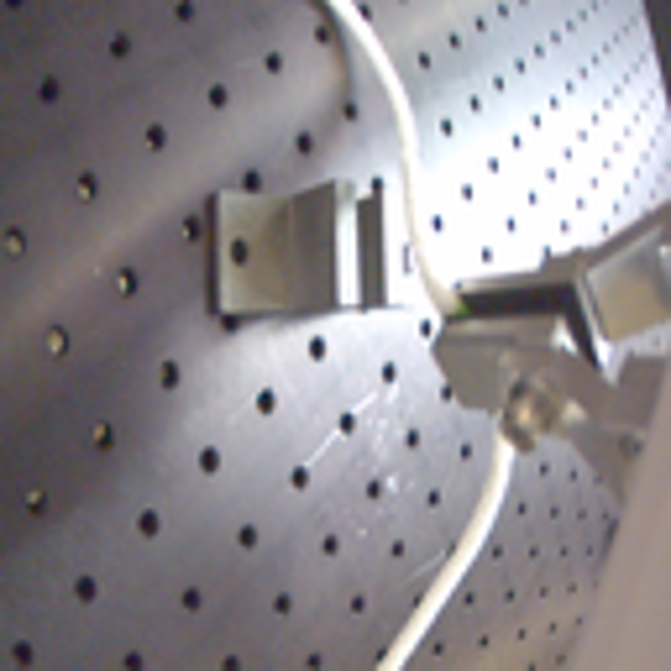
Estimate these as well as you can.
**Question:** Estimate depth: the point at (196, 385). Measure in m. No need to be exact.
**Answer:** approximately 0.16 metres

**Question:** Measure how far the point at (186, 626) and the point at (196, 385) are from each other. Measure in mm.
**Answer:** approximately 58 millimetres

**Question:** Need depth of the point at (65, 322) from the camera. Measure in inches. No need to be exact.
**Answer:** approximately 6 inches

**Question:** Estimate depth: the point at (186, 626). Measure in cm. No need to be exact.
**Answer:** approximately 16 centimetres

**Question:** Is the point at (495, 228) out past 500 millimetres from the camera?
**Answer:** no

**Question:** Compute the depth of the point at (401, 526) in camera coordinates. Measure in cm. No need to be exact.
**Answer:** approximately 22 centimetres

